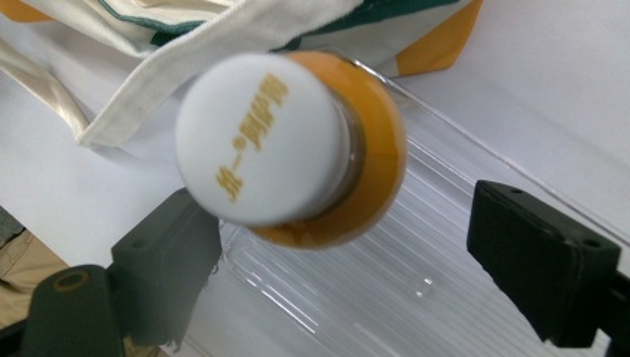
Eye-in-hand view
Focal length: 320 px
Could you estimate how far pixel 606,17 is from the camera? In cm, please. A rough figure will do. Roughly 20 centimetres.
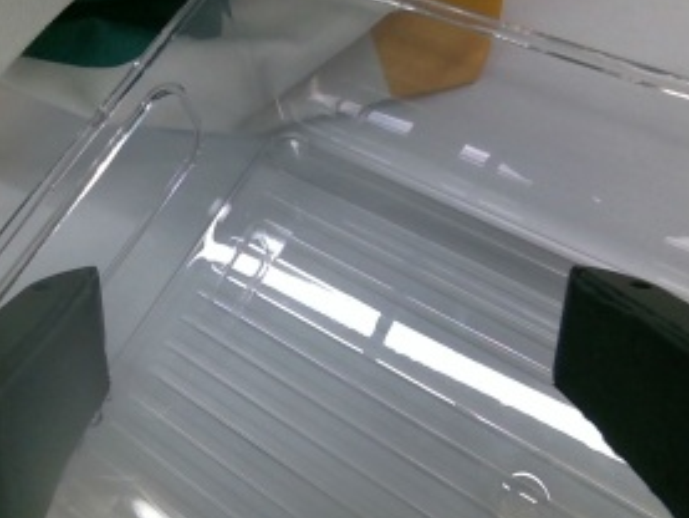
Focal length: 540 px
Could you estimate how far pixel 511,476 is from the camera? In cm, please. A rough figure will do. Roughly 16 centimetres.
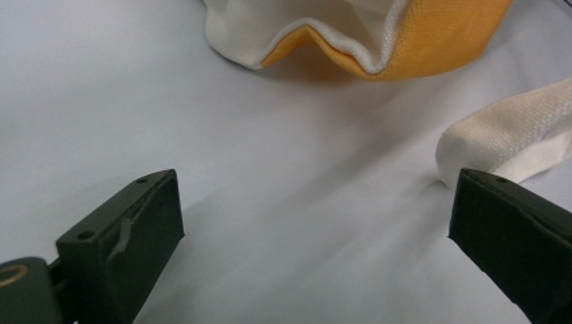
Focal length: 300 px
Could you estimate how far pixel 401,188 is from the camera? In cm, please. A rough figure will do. Roughly 14 centimetres.
